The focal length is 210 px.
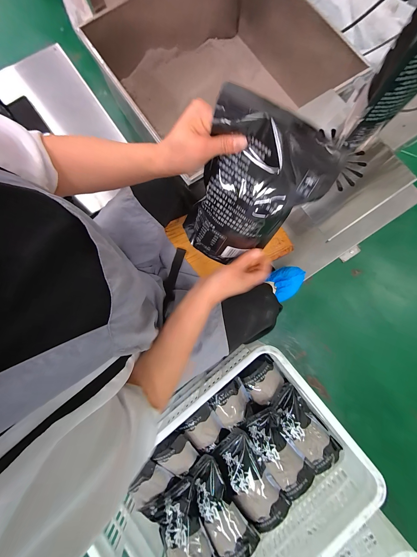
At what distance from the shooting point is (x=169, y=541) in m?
0.592

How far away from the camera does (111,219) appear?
0.431 metres

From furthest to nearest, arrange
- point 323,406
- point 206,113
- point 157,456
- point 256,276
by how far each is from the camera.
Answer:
point 157,456
point 323,406
point 256,276
point 206,113

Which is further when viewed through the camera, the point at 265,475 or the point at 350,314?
the point at 350,314

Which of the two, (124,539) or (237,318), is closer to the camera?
(237,318)

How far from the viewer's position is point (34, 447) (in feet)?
0.429

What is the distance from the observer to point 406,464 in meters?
0.772

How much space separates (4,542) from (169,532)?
756 millimetres

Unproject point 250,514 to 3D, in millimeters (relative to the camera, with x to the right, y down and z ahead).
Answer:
(118, 658, 605)

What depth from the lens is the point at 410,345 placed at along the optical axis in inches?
40.19

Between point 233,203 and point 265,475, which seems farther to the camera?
point 265,475

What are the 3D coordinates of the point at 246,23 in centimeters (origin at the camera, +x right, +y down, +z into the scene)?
(18.6, -122.3, 98.8)

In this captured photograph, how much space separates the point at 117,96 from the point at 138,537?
6.198ft

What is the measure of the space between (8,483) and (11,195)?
22.8 cm

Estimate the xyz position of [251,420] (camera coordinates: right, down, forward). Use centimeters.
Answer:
(13.6, 43.8, 66.4)

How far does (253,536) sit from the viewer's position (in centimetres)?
58.9

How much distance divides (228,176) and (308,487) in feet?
2.739

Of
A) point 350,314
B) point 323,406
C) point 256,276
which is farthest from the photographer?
point 350,314

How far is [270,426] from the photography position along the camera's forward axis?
2.106ft

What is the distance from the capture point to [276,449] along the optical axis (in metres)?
0.618

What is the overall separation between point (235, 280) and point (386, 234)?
116.3 cm

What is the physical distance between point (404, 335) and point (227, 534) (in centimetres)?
111.9

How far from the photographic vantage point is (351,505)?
527 millimetres
